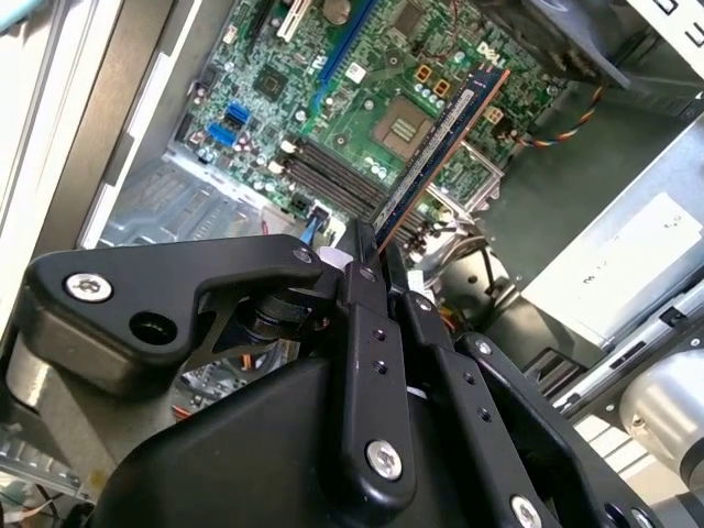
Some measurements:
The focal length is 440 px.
1. How much is the distance from the surface at (597, 271) to the surface at (333, 449)?
(A) 10.0 inches
(B) 5.6 inches
(A) 10.0 inches
2. Distance from the surface at (523, 351) to the surface at (78, 367)?
(A) 14.5 inches
(B) 6.8 inches
(A) 14.5 inches
3. Does the surface at (22, 103) fall at a range of less than 36 inches from the camera?
(A) Yes
(B) No
(A) Yes
4. Looking at this photo, is the surface at (597, 271) farther from the camera than the surface at (523, 351)?
(A) No
(B) Yes
(A) No
5. Which one is closer up, the surface at (563, 263) or the surface at (361, 399)?
(A) the surface at (563, 263)
(B) the surface at (361, 399)
(B) the surface at (361, 399)
6. the depth at the surface at (333, 449)?
(A) 1.2 inches
(B) 3.8 inches
(C) 1.7 inches
(D) 2.5 inches
(D) 2.5 inches
7. How far is the surface at (22, 103) to the surface at (563, 263)?
(A) 37.4 inches
(B) 17.4 inches
(C) 80.5 inches
(D) 173.0 inches
(B) 17.4 inches
